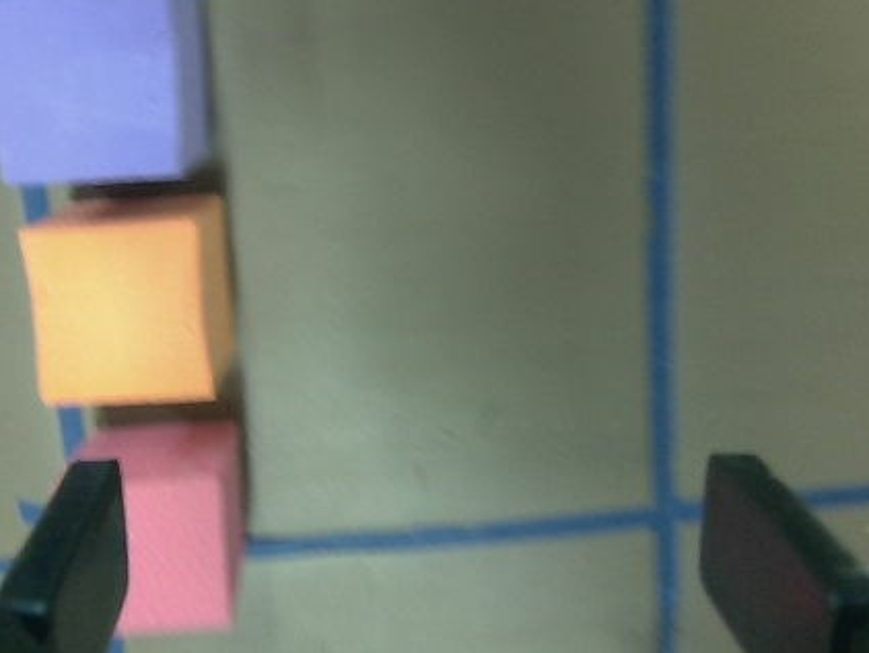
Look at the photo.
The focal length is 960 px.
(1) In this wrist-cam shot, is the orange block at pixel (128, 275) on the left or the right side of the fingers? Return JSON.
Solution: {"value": "left"}
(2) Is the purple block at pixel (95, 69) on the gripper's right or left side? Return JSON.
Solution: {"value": "left"}
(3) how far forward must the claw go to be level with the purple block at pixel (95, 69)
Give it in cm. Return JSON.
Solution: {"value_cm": 16.0}
